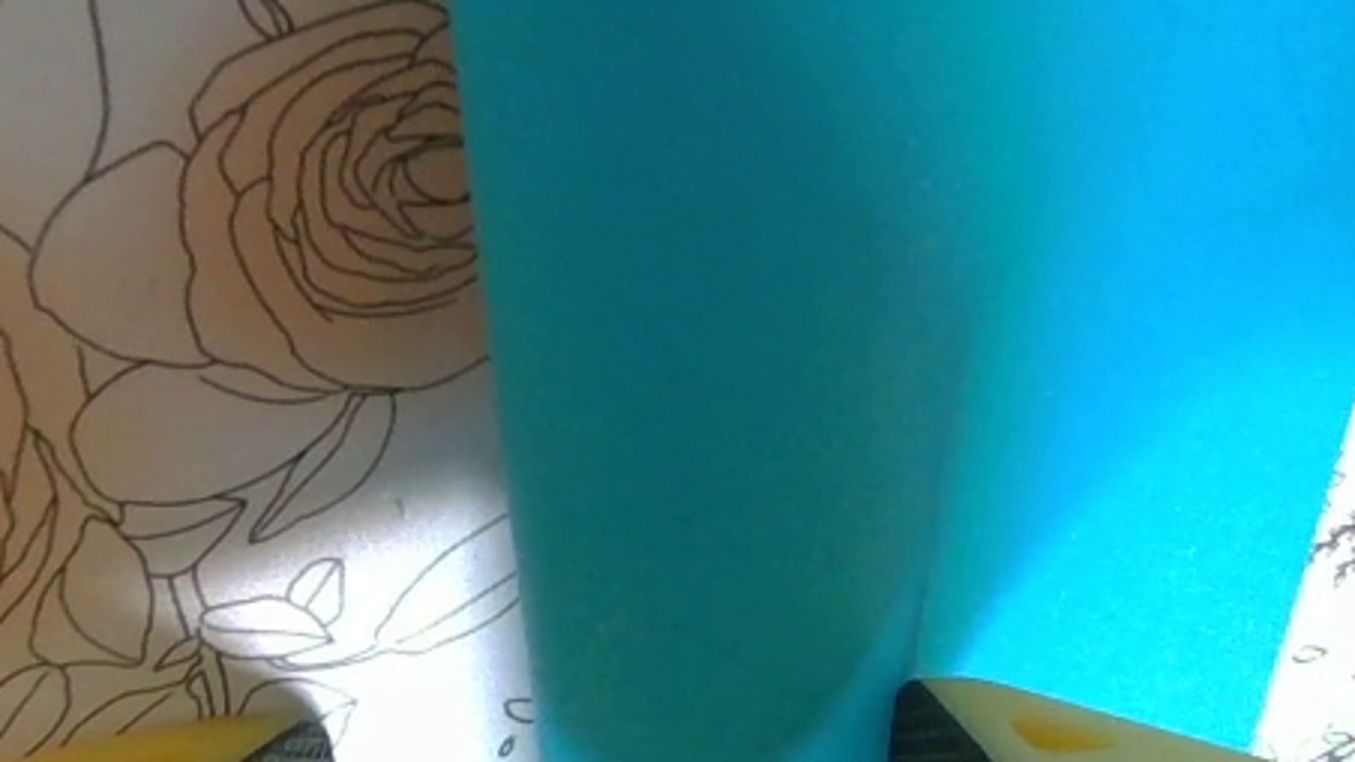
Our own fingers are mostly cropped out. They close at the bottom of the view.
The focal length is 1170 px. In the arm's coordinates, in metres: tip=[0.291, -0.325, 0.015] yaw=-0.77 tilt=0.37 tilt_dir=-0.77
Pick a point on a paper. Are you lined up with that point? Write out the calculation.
Paper: pixel (43, 361)
Going straight down, the gripper lands at: (590, 727)
Error right in the image ≈ -0.033 m
Error up in the image ≈ 0.039 m
Image right, in the arm's axes = (cos(yaw), sin(yaw)) = (cos(-0.77), sin(-0.77)) = (0.718, -0.696)
Image up, in the arm's axes = (-sin(yaw), cos(yaw)) = (0.696, 0.718)
Move = error right × image right + error up × image up = -0.033 × (0.718, -0.696) + 0.039 × (0.696, 0.718) = (0.003, 0.051) m
Target = tip + move = (0.291, -0.325) + (0.003, 0.051) = (0.294, -0.274) m
Distance to move = √(0.003² + 0.051²) = 0.051 m
Lined up (within 0.02 m)? 0.051 ≥ 0.02, so no
